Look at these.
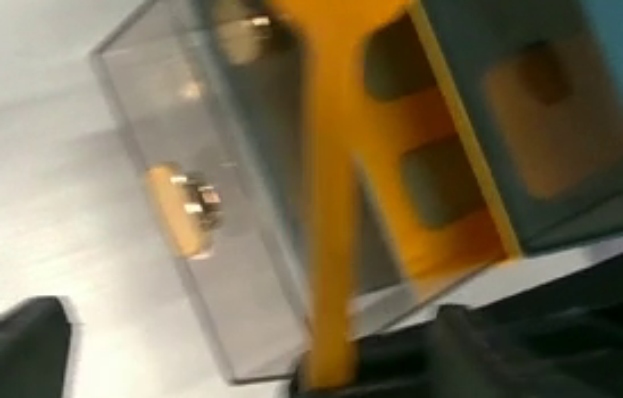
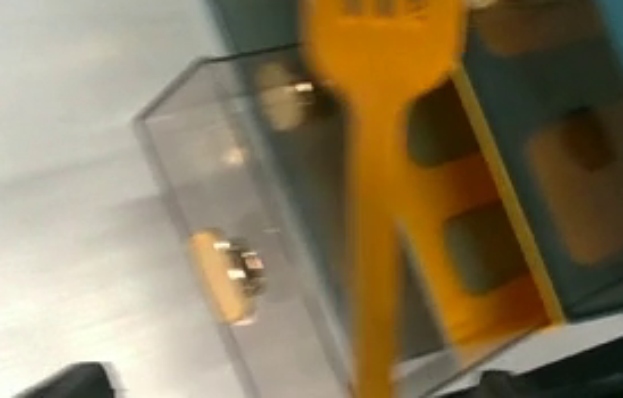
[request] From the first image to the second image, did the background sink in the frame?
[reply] yes
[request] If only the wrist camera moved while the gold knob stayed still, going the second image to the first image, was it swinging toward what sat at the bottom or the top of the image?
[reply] the bottom
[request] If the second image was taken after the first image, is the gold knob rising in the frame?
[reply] no
